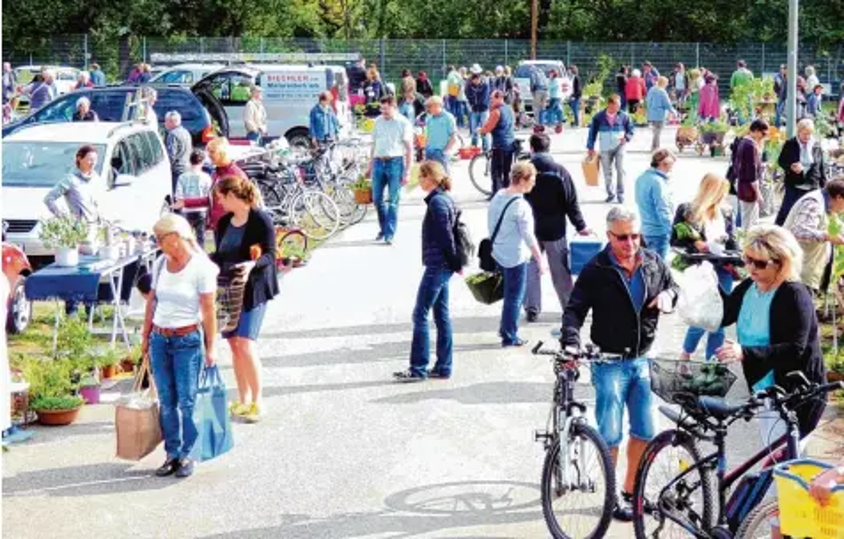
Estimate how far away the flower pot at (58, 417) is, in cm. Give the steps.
Opposite edges: (37, 419), (78, 415)
Physical span: about 30.1 cm
Span in pixels = sqrt((78 - 37)^2 + (419 - 415)^2) = 41 px
Focal length: about 1570 px
Depth = focal length * physical span / span in pixels = 1570 * 30.1 / 41 = 1152.6 cm
